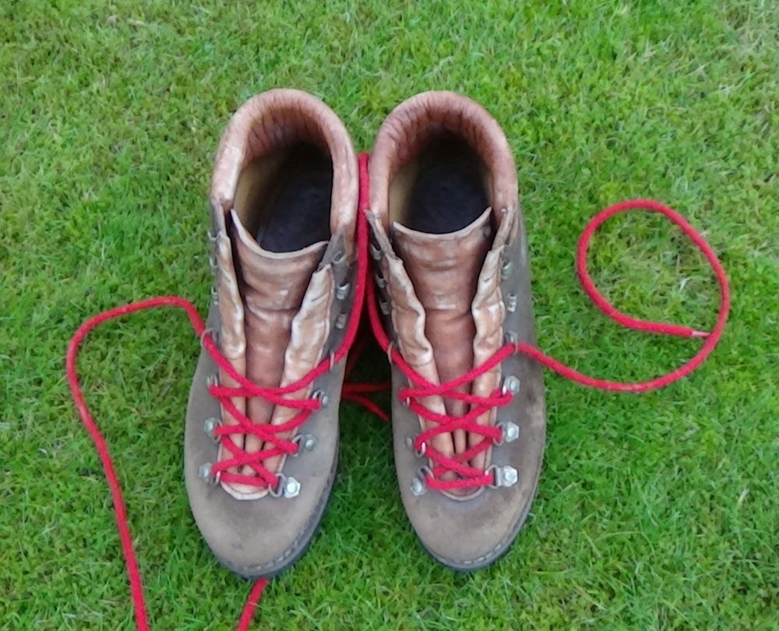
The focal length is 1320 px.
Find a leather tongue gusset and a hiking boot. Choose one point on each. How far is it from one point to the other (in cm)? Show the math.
Leather tongue gusset: at (269, 311), depth ≈ 76.2 cm
Hiking boot: at (273, 331), depth ≈ 76.7 cm
Difference across the image ≈ 1.1 cm
Depth difference = 76.7 − 76.2 = 0.5 cm
Distance = √(difference across the image² + depth difference²) = √(1.1² + 0.5²) = 1.2 cm
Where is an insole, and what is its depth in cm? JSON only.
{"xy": [298, 202], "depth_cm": 82.3}
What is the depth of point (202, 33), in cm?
92.8
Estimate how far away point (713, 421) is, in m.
0.839
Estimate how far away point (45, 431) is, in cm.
86.2
